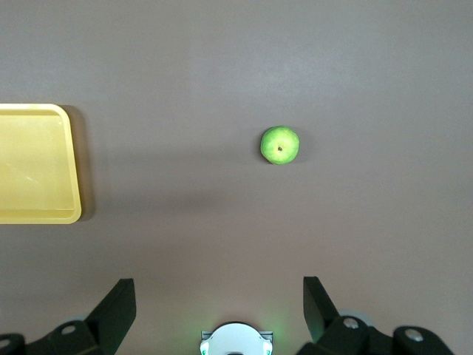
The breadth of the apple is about 75 millimeters.
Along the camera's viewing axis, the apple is 561 millimeters out.
